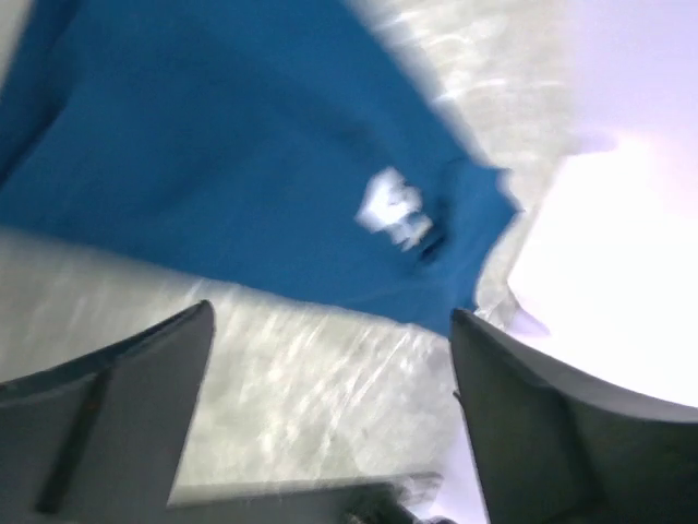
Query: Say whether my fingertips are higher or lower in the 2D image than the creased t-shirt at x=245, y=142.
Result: Lower
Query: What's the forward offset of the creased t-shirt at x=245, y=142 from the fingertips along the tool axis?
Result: 15.0 cm
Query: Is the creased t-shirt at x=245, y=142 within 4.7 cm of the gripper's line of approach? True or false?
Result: False
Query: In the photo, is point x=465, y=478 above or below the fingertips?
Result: Below
